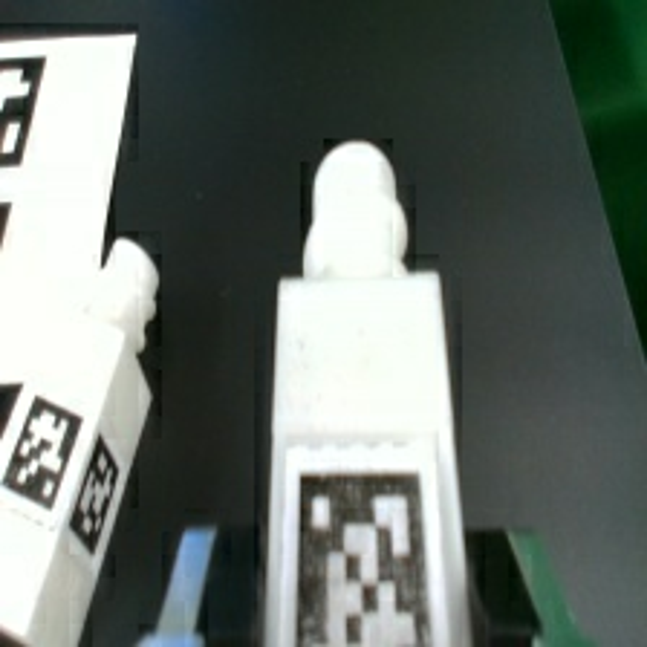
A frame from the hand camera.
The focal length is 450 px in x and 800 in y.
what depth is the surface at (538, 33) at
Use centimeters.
26.6
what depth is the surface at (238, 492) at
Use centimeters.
17.9
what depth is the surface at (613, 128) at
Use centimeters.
47.9
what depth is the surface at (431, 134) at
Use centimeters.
24.0
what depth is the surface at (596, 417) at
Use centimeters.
19.0
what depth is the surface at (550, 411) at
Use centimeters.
19.0
